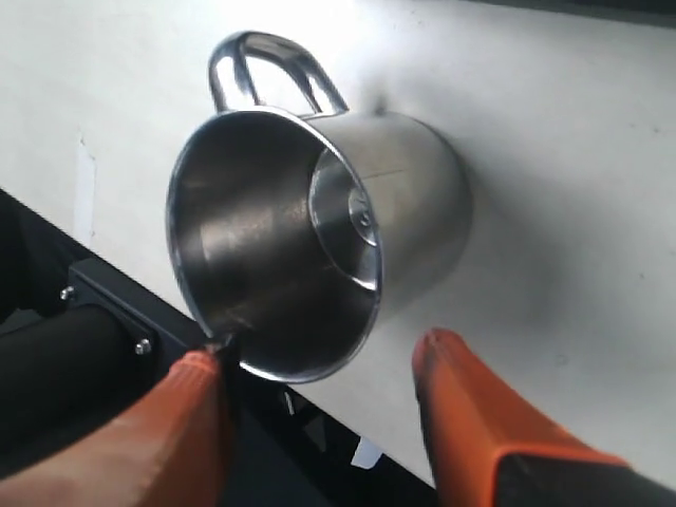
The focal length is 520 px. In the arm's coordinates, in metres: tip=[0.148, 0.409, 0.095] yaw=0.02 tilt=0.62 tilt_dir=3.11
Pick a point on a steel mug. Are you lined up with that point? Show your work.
Steel mug: pixel (318, 238)
Spot straight below the gripper: (400, 317)
Error right in the image ≈ -0.078 m
Error up in the image ≈ -0.013 m (measured parallel to the ground, though from here the point appears above the landing spot)
Image right, in the arm's axes = (cos(yaw), sin(yaw)) = (cos(0.02), sin(0.02)) = (1.000, 0.020)
Image up, in the arm's axes = (-sin(yaw), cos(yaw)) = (-0.020, 1.000)
Move = error right × image right + error up × image up = -0.078 × (1.000, 0.020) + (-0.013) × (-0.020, 1.000) = (-0.078, -0.015) m
Target = tip + move = (0.148, 0.409) + (-0.078, -0.015) = (0.070, 0.394) m
Length of the move = √((-0.078)² + (-0.015)²) = 0.079 m
Lined up (within 0.02 m)? 0.079 ≥ 0.02, so no
